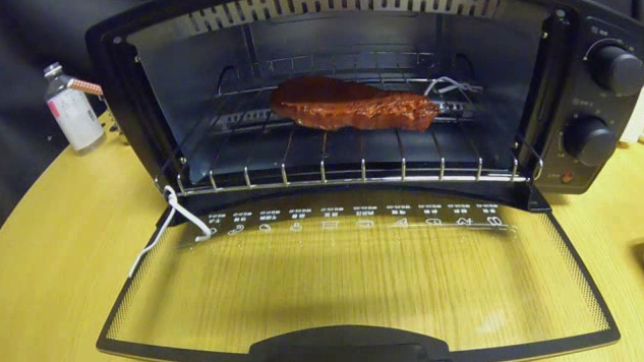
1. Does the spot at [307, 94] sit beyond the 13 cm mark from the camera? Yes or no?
Yes
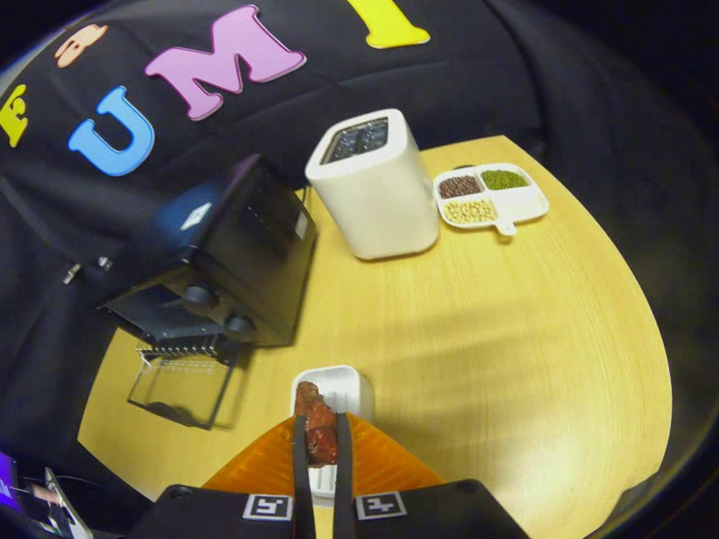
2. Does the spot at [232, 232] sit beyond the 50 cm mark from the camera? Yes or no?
No
